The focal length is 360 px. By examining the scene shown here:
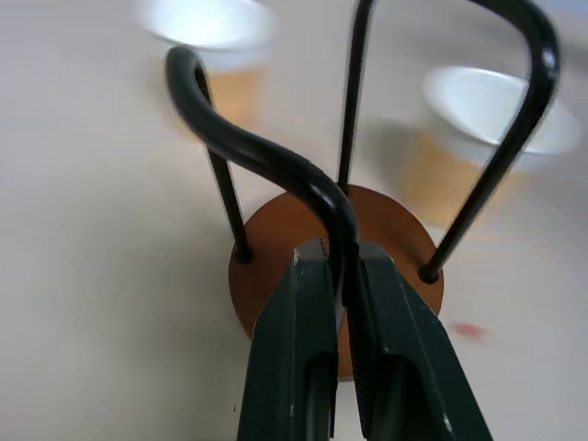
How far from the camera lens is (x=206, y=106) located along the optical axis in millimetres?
73

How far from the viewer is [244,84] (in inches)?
9.31

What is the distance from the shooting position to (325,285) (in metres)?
0.07

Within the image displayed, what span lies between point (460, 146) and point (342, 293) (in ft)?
0.49

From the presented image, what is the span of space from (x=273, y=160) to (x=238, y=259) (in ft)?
0.35

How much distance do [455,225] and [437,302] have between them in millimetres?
39

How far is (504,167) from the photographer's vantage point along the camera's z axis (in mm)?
124

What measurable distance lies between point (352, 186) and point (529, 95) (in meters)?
0.11

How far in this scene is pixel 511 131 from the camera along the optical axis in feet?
0.36

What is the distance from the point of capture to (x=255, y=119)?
0.29m

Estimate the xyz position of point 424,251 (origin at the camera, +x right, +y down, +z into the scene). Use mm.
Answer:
(64, 14, 177)

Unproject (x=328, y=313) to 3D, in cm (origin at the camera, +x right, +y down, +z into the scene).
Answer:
(0.6, 1.7, 6.6)

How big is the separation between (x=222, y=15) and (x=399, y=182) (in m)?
0.17

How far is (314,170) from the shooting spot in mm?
71

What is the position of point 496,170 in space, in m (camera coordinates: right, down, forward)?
(0.071, -0.018, 0.126)

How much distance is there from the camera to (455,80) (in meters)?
0.22

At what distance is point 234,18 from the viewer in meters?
0.25
